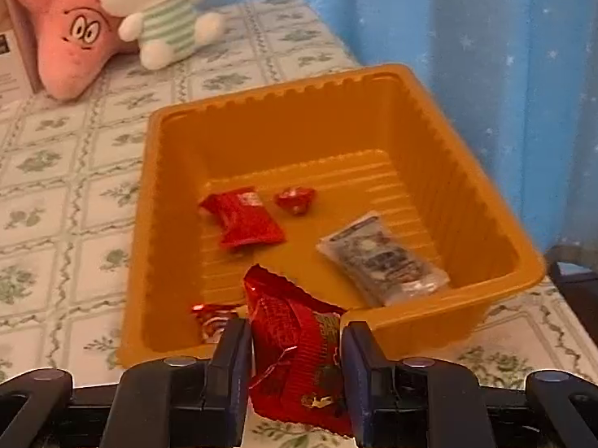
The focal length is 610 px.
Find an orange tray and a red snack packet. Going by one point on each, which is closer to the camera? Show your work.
Orange tray: pixel (363, 136), depth ≈ 50.0 cm
Red snack packet: pixel (295, 385), depth ≈ 13.3 cm
Compare the depths: 13.3 < 50.0
Closer: red snack packet
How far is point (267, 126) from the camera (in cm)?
49.2
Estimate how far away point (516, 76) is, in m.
0.965
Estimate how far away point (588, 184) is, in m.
1.165
